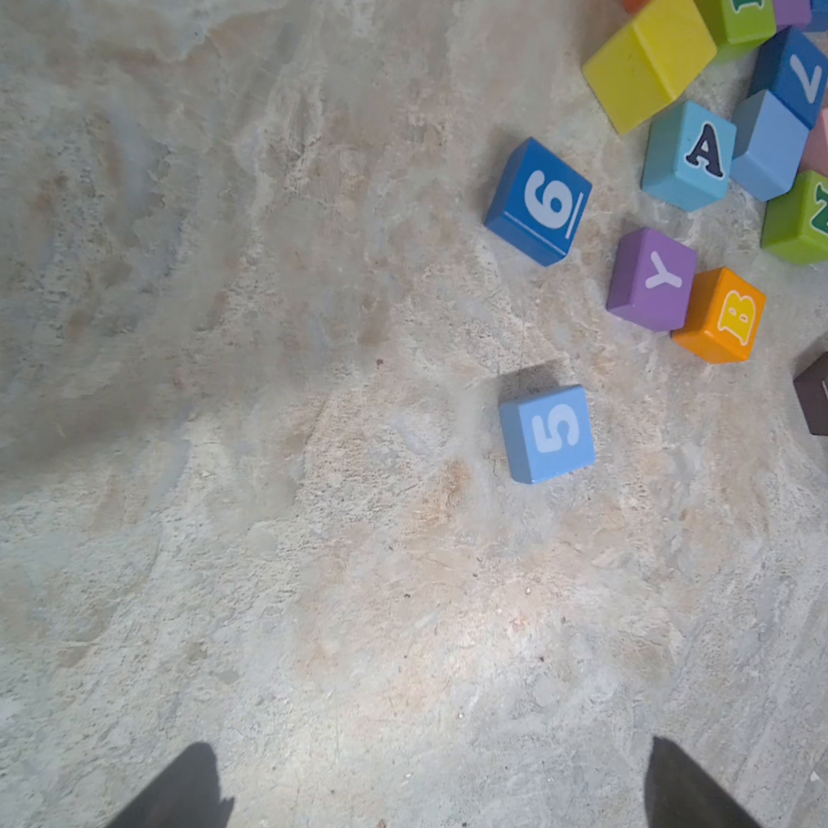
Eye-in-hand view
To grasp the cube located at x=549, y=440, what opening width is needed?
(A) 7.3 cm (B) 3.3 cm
(B) 3.3 cm
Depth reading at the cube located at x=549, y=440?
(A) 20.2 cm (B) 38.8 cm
(A) 20.2 cm
